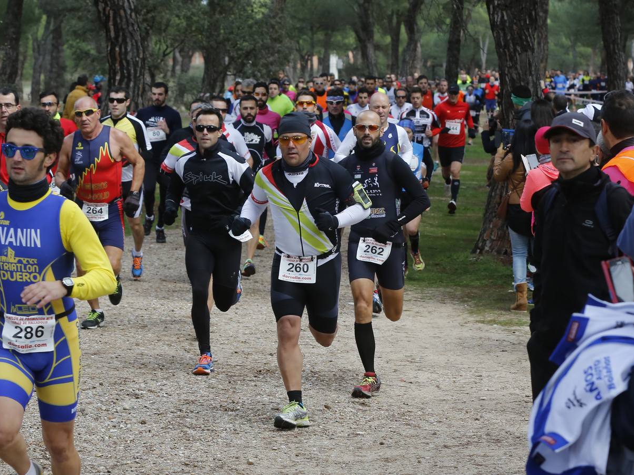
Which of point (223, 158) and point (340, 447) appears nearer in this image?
point (340, 447)

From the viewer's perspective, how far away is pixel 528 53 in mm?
13518

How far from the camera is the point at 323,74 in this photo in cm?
3379

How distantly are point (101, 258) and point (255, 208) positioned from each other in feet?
8.97

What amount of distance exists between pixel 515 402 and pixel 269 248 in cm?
837

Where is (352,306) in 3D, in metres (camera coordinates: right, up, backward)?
(0.38, -0.75, -11.77)

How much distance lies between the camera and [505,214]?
1119 cm

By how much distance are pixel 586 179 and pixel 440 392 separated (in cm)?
384

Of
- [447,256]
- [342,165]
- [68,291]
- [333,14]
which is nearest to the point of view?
[68,291]

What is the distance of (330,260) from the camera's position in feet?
23.8

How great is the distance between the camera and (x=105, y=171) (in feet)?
33.5

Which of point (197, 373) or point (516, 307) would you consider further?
point (516, 307)

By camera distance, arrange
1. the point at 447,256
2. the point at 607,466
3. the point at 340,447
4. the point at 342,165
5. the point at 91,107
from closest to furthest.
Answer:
the point at 607,466 → the point at 340,447 → the point at 342,165 → the point at 91,107 → the point at 447,256

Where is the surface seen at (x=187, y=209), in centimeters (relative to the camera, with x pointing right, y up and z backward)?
(-111, 24, -938)

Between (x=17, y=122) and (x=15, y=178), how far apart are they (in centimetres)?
27

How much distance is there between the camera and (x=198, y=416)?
289 inches

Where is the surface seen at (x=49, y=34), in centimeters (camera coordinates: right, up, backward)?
(-1353, 1028, -5531)

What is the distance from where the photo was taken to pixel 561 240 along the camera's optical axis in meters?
4.50

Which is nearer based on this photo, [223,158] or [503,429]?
[503,429]

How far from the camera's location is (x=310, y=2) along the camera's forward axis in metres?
66.2

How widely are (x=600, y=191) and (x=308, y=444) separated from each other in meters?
2.97

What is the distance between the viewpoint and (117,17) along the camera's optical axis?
17370 millimetres

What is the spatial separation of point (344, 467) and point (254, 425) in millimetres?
1085
